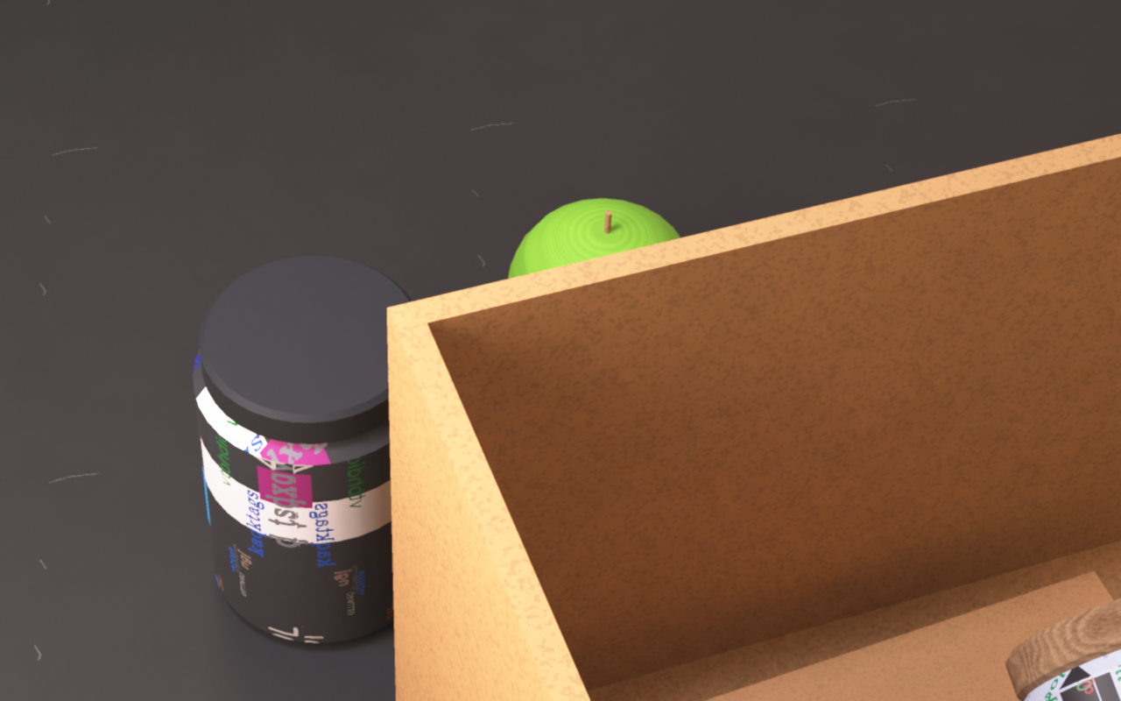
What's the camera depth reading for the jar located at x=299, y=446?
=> ~84.7 centimeters
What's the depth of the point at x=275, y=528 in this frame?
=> ~87.6 centimeters
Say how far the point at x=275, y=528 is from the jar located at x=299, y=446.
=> ~4.3 centimeters
